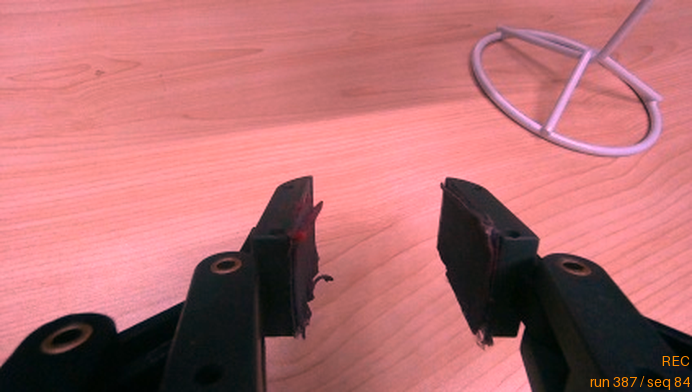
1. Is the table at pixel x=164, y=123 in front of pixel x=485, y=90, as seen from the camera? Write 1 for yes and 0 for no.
1
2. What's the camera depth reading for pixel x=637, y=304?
15.8 centimetres
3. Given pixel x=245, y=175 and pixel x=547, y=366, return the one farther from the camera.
pixel x=245, y=175
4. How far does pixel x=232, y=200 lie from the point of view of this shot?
15.8 centimetres
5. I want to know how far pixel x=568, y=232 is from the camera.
17.6 centimetres
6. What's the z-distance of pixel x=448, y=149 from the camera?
19.8 centimetres
